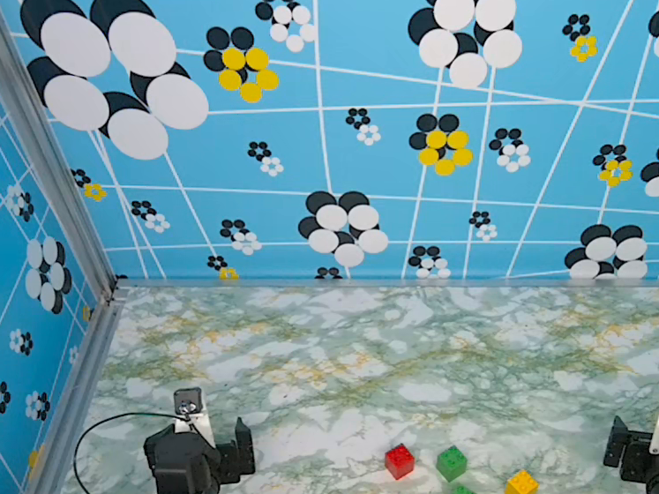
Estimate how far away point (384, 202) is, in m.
1.144
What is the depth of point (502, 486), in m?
0.956
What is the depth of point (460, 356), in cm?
112.8
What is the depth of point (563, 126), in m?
1.027
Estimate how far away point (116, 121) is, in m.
1.014
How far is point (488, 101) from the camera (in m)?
0.996
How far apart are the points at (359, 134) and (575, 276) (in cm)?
51.2
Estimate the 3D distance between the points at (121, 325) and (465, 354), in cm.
62.0
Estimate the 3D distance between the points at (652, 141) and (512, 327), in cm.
37.8
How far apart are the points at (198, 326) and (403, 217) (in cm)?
41.7
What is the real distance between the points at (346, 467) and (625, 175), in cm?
67.0
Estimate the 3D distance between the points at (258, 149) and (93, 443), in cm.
53.8
